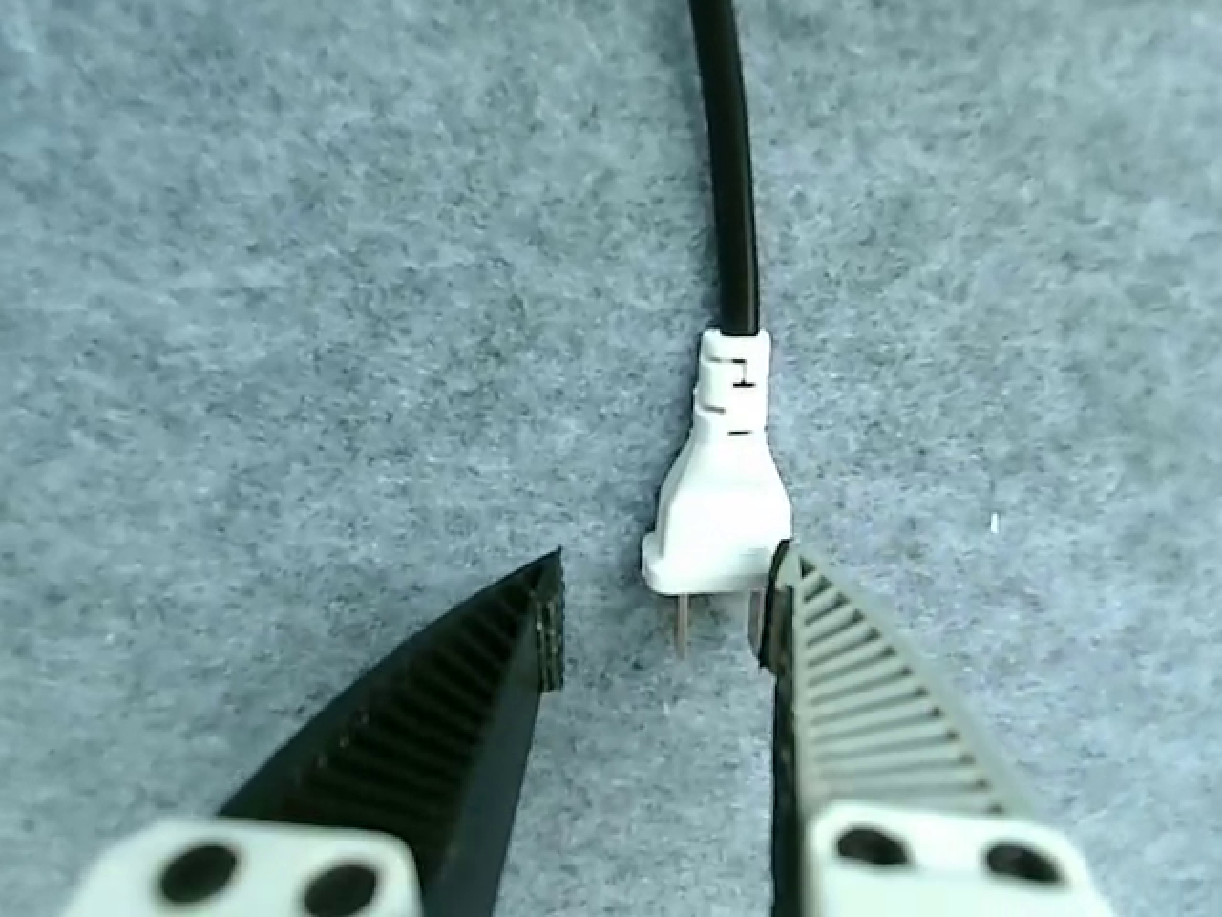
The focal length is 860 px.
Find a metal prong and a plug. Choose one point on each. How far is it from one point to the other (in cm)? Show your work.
Metal prong: pixel (684, 600), depth: about 14.2 cm
Plug: pixel (722, 501), depth: about 12.9 cm
Gap in the image plane: about 1.8 cm
Depth gap = 14.2 - 12.9 = 1.3 cm
Total distance = sqrt(gap in the image plane^2 + depth gap^2) = sqrt(1.8^2 + 1.3^2) = 2.2 cm
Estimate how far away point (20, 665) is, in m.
0.14
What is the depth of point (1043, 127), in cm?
11.2
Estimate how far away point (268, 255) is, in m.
0.11
